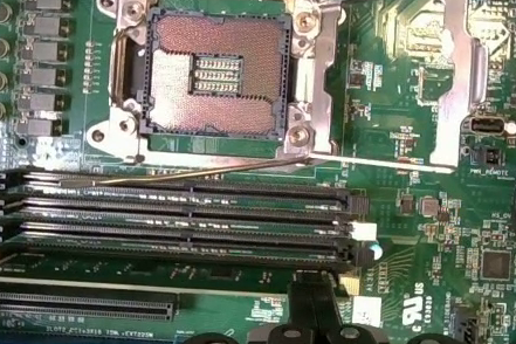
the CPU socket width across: 5.9 centimetres.
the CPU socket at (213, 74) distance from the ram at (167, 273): 8.0 centimetres.
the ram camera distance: 17.1 centimetres.
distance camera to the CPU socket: 19.0 centimetres.
